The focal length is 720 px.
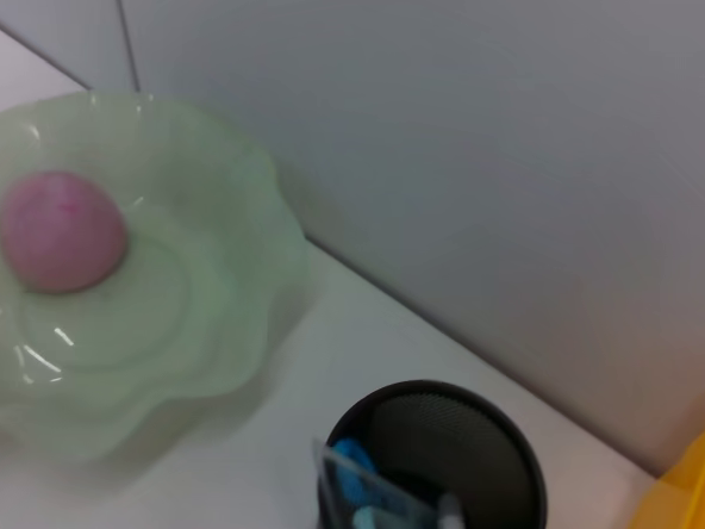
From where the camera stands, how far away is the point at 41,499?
34.3 centimetres

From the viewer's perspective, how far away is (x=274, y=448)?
366 millimetres

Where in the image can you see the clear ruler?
(357,477)

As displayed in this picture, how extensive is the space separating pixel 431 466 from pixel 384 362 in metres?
0.099

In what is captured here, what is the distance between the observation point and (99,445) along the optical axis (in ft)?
1.183

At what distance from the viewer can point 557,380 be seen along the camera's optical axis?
37.6cm

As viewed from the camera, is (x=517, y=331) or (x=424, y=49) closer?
(x=424, y=49)

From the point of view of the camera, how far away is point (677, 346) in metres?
0.307

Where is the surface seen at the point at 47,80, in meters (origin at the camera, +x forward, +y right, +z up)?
(0.503, -0.210, 0.127)

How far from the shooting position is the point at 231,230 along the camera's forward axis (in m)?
0.411

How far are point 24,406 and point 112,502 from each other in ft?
0.230

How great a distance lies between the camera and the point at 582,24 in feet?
0.790

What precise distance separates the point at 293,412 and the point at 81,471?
0.106m

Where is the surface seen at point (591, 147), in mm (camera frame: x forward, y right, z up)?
(269, 89, 44)

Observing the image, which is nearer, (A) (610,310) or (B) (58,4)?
(A) (610,310)

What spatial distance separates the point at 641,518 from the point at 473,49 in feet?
0.737

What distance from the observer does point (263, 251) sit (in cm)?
38.0

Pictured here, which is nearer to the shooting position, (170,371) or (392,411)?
(392,411)
